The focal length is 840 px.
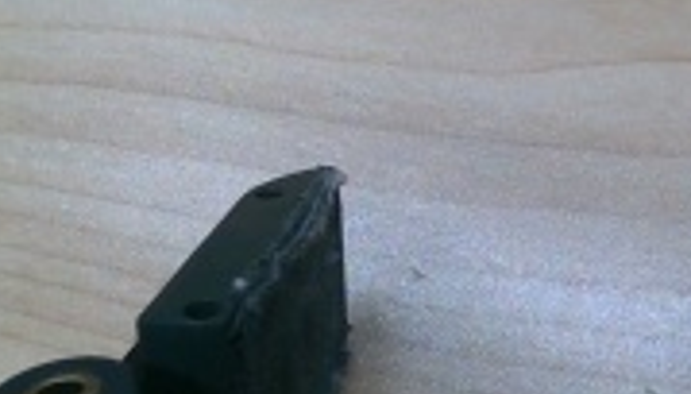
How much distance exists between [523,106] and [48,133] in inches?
2.73

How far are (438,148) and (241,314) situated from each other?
6.0 cm

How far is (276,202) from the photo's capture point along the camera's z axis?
8.6 cm

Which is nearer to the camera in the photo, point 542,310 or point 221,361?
point 221,361

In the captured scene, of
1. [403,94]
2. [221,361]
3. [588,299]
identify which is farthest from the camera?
[403,94]

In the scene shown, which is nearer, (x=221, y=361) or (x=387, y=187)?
(x=221, y=361)

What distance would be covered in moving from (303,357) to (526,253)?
0.136ft

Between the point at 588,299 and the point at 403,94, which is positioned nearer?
the point at 588,299

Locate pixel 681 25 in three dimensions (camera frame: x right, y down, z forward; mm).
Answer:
(52, -27, 125)

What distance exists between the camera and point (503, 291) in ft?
0.355

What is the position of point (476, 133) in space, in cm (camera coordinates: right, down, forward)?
(1.9, -0.9, 12.1)

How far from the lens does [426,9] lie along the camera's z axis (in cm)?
13.4

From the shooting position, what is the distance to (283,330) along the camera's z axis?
0.075 metres

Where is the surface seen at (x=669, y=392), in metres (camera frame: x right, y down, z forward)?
(0.040, 0.024, 0.098)

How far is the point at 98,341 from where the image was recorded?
114mm

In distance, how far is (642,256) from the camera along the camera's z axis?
4.22 inches

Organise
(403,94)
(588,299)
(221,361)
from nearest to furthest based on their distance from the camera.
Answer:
1. (221,361)
2. (588,299)
3. (403,94)

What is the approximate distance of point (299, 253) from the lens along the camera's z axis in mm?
79

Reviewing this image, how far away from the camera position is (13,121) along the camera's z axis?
0.441ft

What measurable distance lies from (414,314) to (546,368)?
0.060ft

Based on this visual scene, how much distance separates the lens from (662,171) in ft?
0.370

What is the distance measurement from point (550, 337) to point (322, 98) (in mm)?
50

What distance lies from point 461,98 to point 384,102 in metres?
0.011
